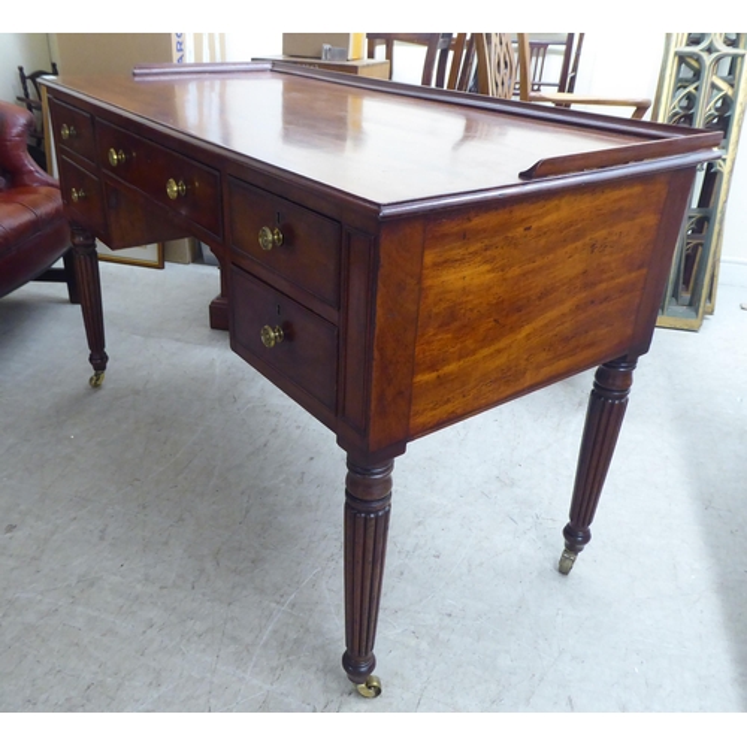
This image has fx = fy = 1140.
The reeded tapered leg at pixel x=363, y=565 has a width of 7 cm.
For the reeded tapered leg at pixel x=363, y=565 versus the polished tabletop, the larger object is the polished tabletop.
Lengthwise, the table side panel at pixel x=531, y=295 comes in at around 65 cm.
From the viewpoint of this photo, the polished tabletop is 240 cm away.
